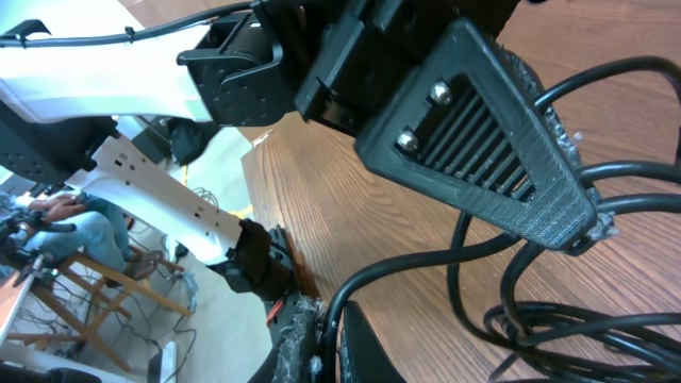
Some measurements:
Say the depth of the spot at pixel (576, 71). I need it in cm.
About 57.4 centimeters

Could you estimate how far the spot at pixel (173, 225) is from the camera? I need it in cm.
About 42.1 centimeters

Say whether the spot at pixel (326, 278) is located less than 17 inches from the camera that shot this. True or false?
False

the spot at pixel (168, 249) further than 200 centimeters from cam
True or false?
True

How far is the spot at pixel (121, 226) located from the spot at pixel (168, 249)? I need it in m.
About 0.652 meters

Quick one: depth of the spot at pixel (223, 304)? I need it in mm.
About 2061 millimeters

